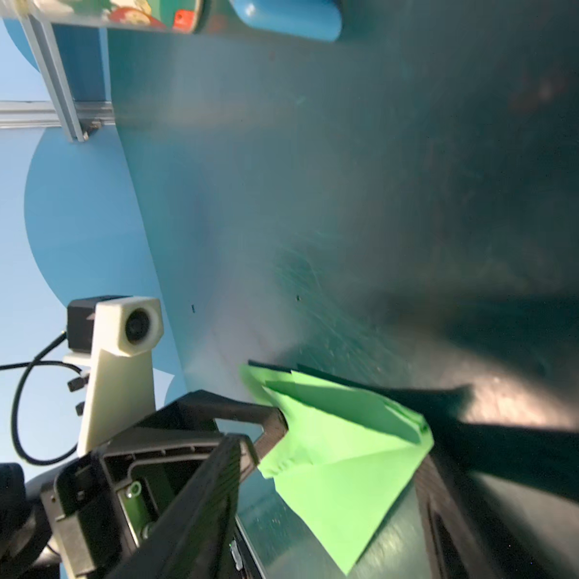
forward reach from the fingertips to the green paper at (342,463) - 1 in
